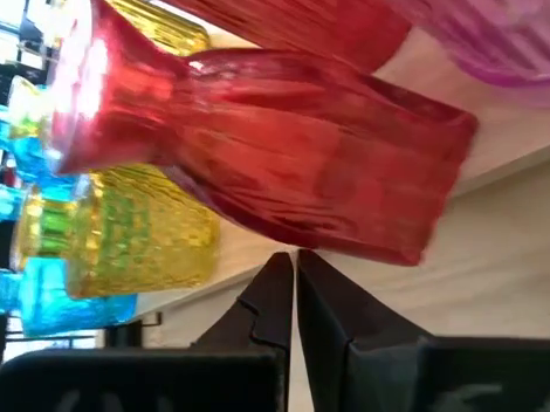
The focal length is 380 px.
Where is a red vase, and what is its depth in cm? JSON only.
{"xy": [316, 152], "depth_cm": 10.8}
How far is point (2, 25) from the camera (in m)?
2.69
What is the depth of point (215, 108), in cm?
10.1
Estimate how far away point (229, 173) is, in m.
0.10
